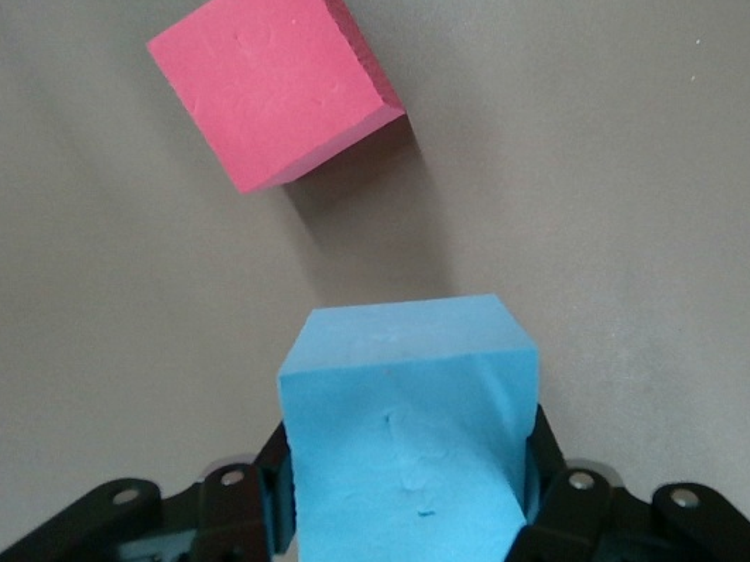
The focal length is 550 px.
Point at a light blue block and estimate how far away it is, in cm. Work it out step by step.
Pixel: (408, 397)
Endpoints: (287, 434), (528, 434)
Apparent size = 528 - 287 = 241 px
True size ≈ 5.6 cm
Distance = focal length × true size / apparent size = 550 × 5.6 / 241 = 12.8 cm
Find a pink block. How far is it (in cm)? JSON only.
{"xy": [273, 68], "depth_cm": 18.6}
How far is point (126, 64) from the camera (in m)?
0.246
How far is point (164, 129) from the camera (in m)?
0.251
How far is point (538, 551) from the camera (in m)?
0.085
